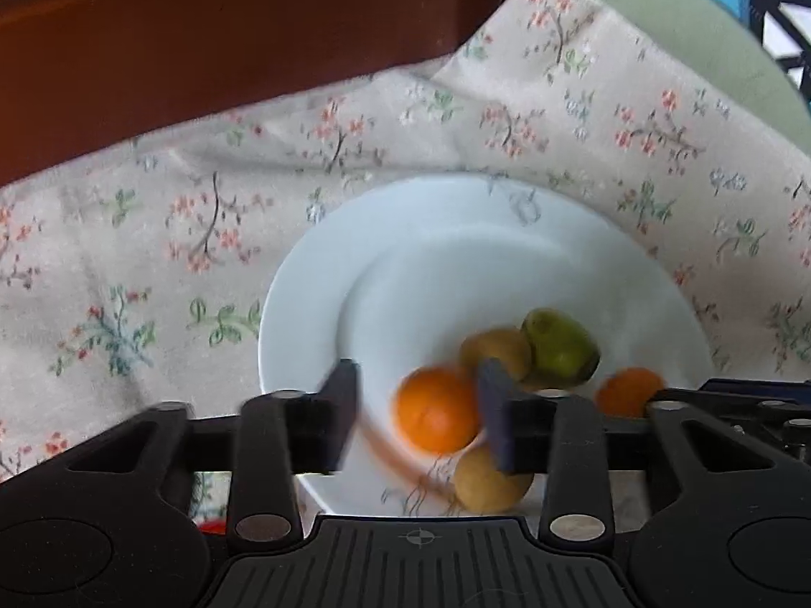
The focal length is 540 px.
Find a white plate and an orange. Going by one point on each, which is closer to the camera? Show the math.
White plate: at (422, 263), depth ≈ 25.6 cm
Orange: at (434, 405), depth ≈ 18.3 cm
Comparison: 18.3 < 25.6
Closer to the camera: orange
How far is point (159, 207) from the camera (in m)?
0.244
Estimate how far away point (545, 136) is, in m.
0.352
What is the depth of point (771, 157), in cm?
25.4
